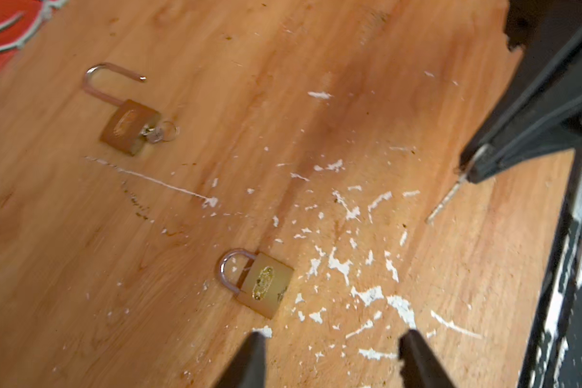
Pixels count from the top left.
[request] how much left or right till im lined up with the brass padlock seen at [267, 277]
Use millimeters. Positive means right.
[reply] -59
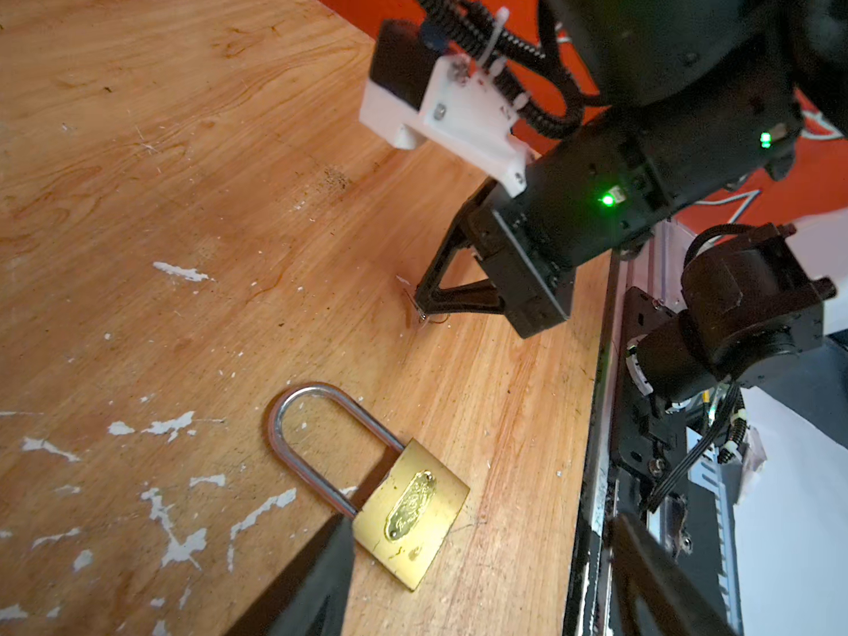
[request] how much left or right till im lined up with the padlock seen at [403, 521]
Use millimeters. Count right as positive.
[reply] -38
